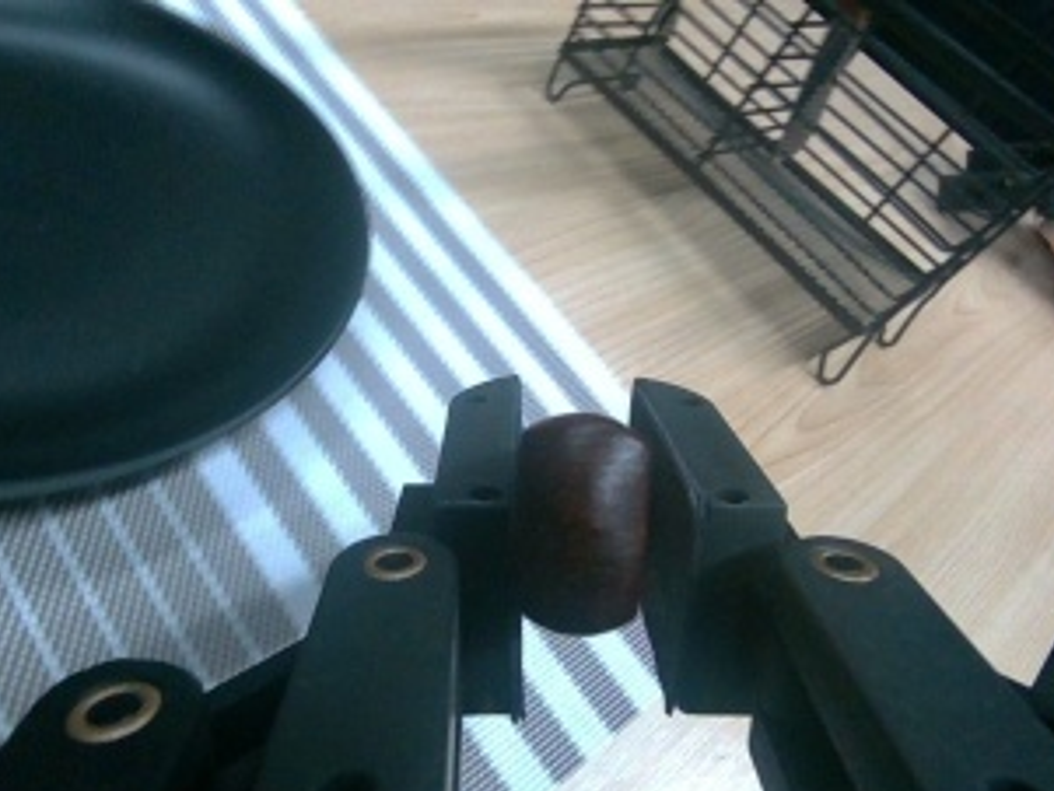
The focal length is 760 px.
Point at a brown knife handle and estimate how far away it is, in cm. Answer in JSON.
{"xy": [583, 523], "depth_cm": 8.5}
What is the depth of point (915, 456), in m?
0.34
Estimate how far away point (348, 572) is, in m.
0.07
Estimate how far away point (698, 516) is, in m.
0.08
